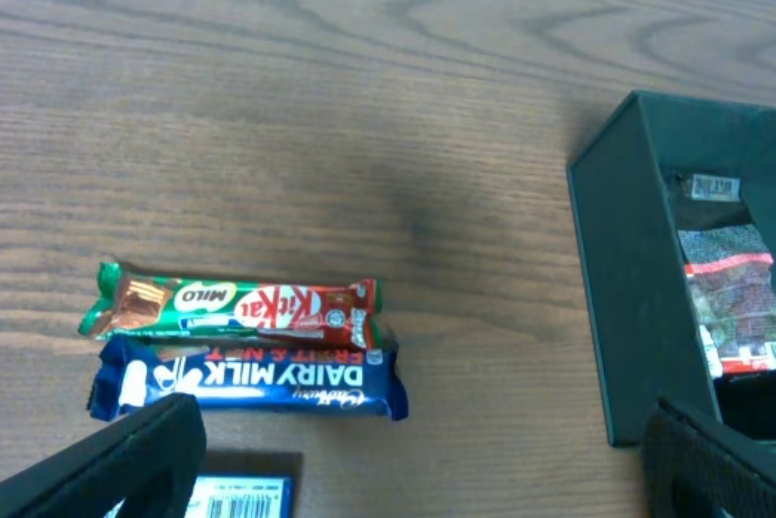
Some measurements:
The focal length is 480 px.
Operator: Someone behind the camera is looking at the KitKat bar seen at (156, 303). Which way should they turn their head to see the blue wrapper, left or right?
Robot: right
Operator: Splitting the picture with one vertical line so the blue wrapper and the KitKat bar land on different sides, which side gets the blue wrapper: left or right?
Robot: right
